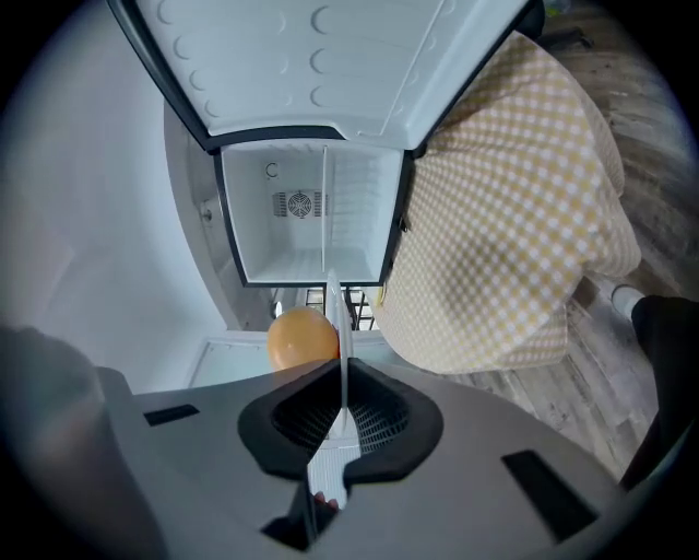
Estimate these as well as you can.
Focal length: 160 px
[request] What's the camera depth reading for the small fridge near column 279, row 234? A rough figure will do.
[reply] about 607 mm
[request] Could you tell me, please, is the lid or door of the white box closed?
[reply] No, it's open.
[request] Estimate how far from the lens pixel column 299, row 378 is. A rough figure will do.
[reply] about 78 mm
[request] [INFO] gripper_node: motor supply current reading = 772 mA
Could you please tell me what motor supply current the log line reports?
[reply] The log reports a motor supply current of 772 mA.
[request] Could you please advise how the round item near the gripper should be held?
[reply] Gently, without squeezing hard.
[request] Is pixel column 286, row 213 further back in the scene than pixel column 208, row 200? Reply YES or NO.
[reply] NO
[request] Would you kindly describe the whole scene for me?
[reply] A gripper with pale, ribbed fingers is near a round orange object, in front of an open white cooler-like box with dark edges. A yellow and white checked cloth is draped to the right, above a wood-look floor. Part of a person's dark-clothed leg is visible at the right edge.
